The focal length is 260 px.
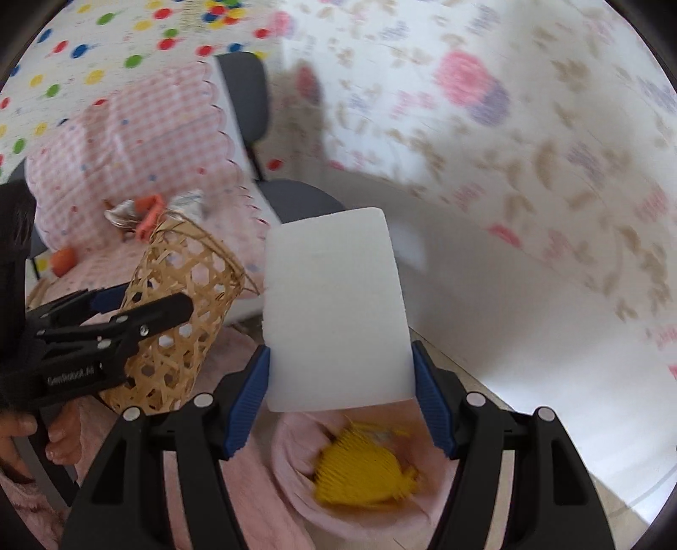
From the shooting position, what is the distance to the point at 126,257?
331 millimetres

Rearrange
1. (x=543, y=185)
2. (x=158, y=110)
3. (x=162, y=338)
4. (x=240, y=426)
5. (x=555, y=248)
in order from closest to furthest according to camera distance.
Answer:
(x=240, y=426) < (x=162, y=338) < (x=543, y=185) < (x=555, y=248) < (x=158, y=110)

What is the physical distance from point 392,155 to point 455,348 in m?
0.521

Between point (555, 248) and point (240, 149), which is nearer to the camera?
point (555, 248)

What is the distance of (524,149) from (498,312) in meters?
0.334

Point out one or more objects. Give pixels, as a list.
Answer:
- polka-dot cloth (105, 33)

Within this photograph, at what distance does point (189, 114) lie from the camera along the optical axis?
405 mm

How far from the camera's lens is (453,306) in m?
0.592

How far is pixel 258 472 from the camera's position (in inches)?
9.47

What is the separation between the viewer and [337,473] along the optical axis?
1.124 feet

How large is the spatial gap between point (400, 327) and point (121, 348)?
126mm

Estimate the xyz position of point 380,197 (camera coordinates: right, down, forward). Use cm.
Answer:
(10.7, -22.2, 62.8)

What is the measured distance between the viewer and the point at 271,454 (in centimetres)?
28.8

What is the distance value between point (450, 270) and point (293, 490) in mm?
521

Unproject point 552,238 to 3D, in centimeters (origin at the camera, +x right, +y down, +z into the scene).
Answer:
(35.3, -7.7, 31.6)

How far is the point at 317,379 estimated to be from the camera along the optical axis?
10.5cm

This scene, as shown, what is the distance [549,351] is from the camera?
1.288ft

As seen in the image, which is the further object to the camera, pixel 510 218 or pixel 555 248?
pixel 510 218
